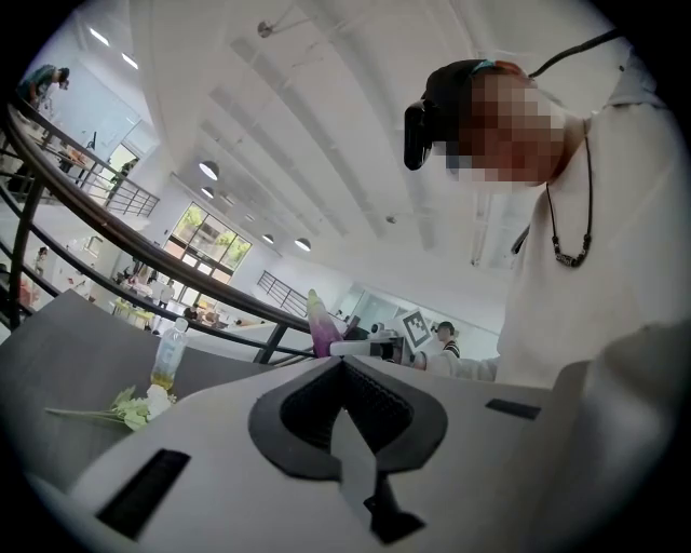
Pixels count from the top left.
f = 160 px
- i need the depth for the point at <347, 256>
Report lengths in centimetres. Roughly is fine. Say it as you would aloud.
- Five hundred thirty-four centimetres.
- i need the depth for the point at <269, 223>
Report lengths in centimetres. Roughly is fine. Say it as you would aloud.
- Six hundred twenty-three centimetres.
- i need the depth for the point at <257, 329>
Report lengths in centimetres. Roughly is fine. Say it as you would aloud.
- Two hundred fifteen centimetres.
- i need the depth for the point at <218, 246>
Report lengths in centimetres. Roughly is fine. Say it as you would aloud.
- Five hundred seventy-four centimetres.
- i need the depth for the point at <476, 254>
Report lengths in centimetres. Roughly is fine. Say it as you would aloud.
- Two hundred sixty-seven centimetres.
